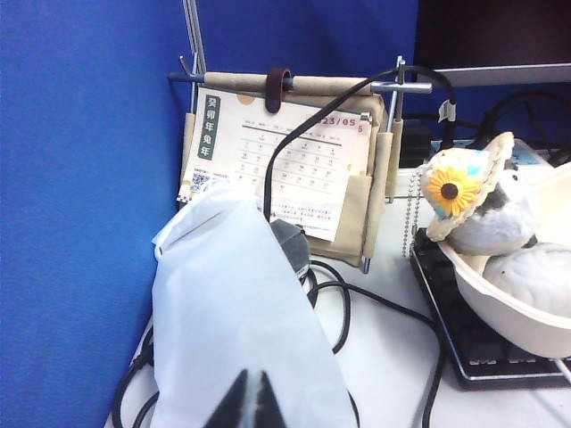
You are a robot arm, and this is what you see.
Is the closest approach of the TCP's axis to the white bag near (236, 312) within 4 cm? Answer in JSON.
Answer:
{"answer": false}
